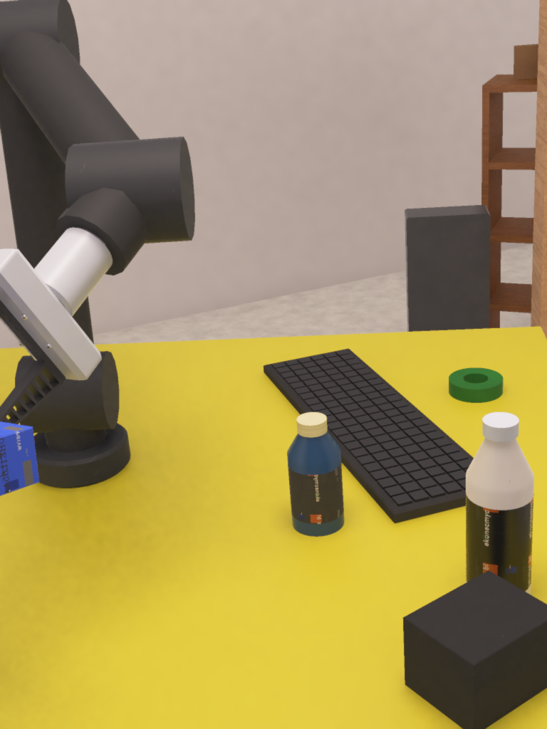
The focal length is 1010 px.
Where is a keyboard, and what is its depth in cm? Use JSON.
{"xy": [377, 433], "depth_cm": 119.0}
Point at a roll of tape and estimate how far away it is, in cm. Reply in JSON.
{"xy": [476, 385], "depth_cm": 128.9}
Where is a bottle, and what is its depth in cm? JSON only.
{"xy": [500, 505], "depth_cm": 85.3}
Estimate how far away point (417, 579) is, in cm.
94.9
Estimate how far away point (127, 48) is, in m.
3.655
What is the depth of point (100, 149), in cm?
87.8
